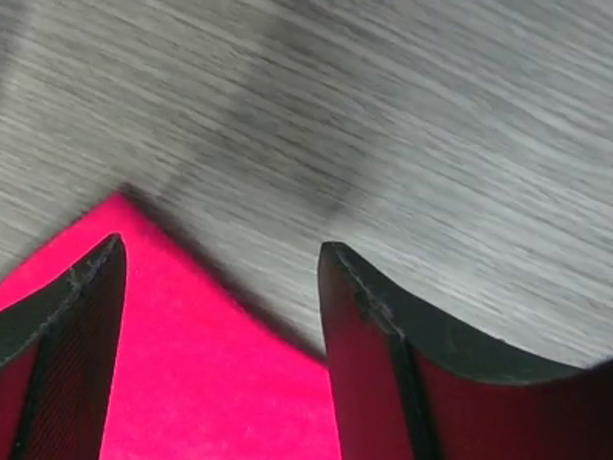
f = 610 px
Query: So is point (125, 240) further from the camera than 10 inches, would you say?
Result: Nope.
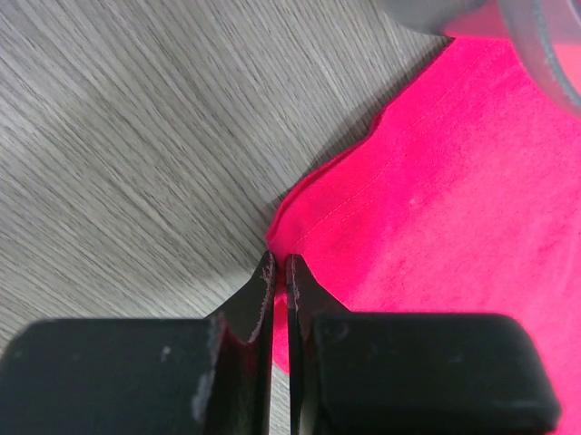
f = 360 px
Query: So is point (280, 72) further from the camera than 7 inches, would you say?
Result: Nope.
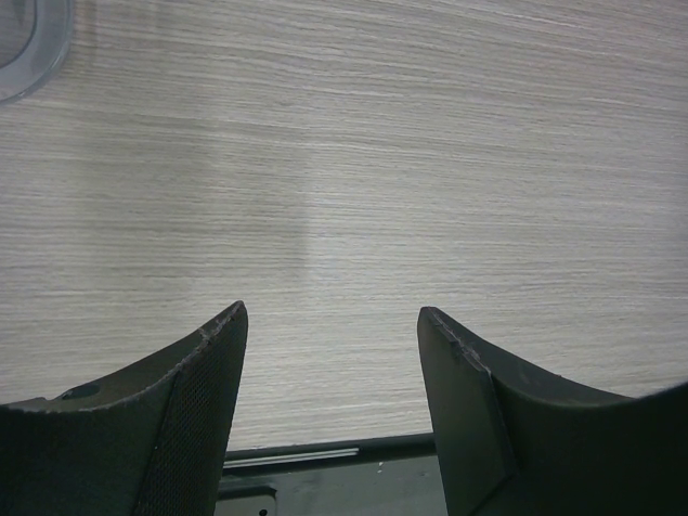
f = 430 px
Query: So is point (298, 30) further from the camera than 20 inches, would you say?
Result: Nope.
